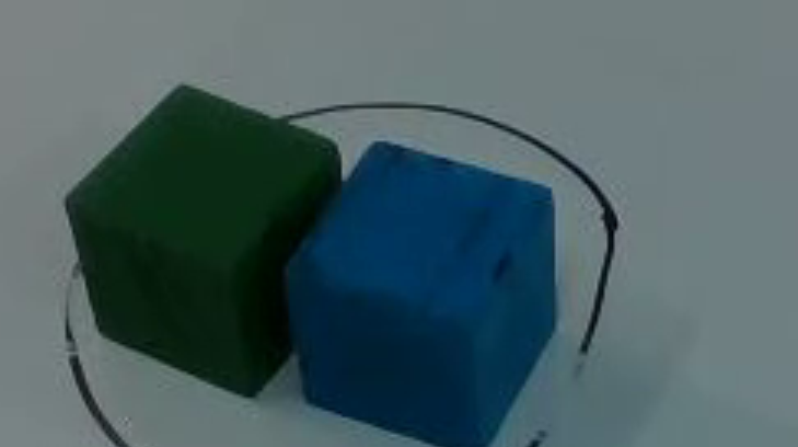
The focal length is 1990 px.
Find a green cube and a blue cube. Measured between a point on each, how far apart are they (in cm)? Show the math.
Green cube: pixel (188, 221), depth ≈ 47.6 cm
Blue cube: pixel (421, 284), depth ≈ 46.0 cm
Gap in the image plane ≈ 5.8 cm
Depth gap = 47.6 - 46.0 = 1.6 cm
Straight-line distance = √(gap in the image plane² + depth gap²) = √(5.8² + 1.6²) = 6.0 cm
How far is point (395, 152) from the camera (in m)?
0.488
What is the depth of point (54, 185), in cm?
56.3
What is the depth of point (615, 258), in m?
0.539
